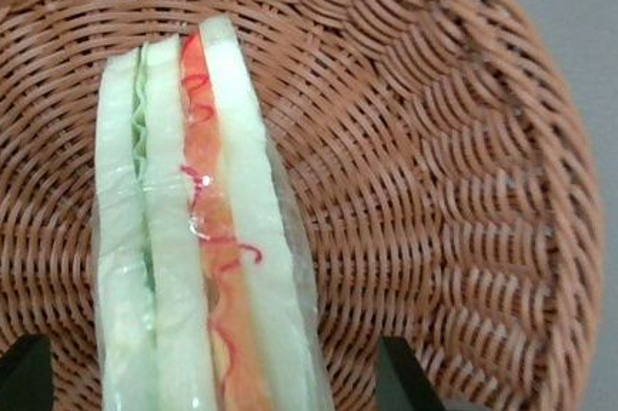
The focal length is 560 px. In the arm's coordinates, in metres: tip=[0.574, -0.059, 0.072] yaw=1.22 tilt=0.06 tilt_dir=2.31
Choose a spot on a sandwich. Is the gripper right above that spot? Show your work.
Sandwich: pixel (206, 290)
Where the gripper would land: (218, 346)
Error right in the picture ≈ -0.002 m
Error up in the picture ≈ 0.028 m
Picture right, in the arm's axes = (cos(yaw), sin(yaw)) = (cos(1.22), sin(1.22)) = (0.344, 0.939)
Picture up, in the arm's axes = (-sin(yaw), cos(yaw)) = (-0.939, 0.344)
Move = error right × picture right + error up × picture up = -0.002 × (0.344, 0.939) + 0.028 × (-0.939, 0.344) = (-0.027, 0.008) m
Goal = tip + move = (0.574, -0.059) + (-0.027, 0.008) = (0.547, -0.051) m
Distance to move = √((-0.027)² + 0.008²) = 0.028 m
Lined up (within 0.02 m)? 0.028 ≥ 0.02, so no
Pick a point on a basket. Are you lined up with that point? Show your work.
Basket: pixel (441, 177)
Where the gripper would land: (218, 346)
Error right in the picture ≈ 0.085 m
Error up in the picture ≈ 0.042 m
Picture right, in the arm's axes = (cos(yaw), sin(yaw)) = (cos(1.22), sin(1.22)) = (0.344, 0.939)
Picture up, in the arm's axes = (-sin(yaw), cos(yaw)) = (-0.939, 0.344)
Move = error right × picture right + error up × picture up = 0.085 × (0.344, 0.939) + 0.042 × (-0.939, 0.344) = (-0.010, 0.094) m
Goal = tip + move = (0.574, -0.059) + (-0.010, 0.094) = (0.564, 0.035) m
Distance to move = √((-0.010)² + 0.094²) = 0.095 m
Lined up (within 0.02 m)? 0.095 ≥ 0.02, so no
